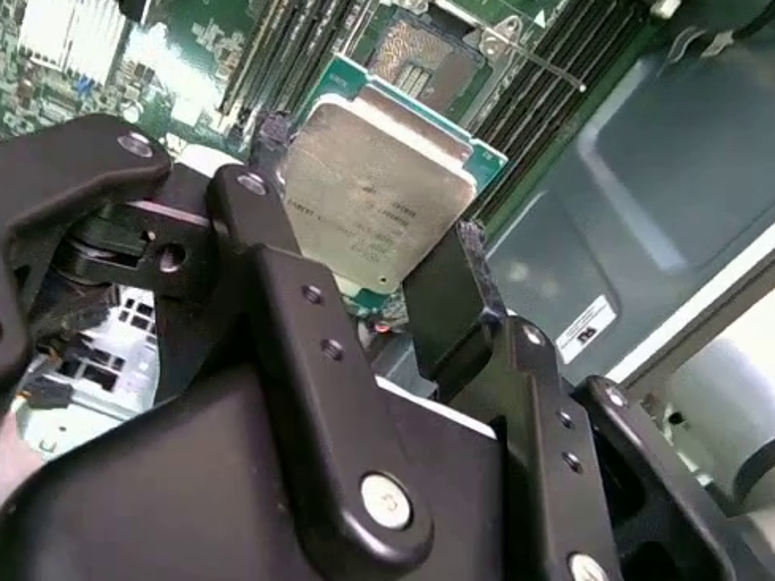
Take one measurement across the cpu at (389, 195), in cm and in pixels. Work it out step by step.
Actual size: about 4.3 cm
Edges: (291, 133), (445, 231)
Size in pixels = sqrt((445 - 291)^2 + (231 - 133)^2) = 183 px
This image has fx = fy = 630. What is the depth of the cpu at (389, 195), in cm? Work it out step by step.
Depth = focal length * actual size / size in pixels = 630 * 4.3 / 183 = 14.8 cm
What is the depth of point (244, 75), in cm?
31.3
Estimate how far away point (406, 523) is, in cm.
6.4
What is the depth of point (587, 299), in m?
0.271
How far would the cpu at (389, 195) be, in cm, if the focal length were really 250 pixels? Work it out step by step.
Depth = focal length * actual size / size in pixels = 250 * 4.3 / 183 = 5.9 cm
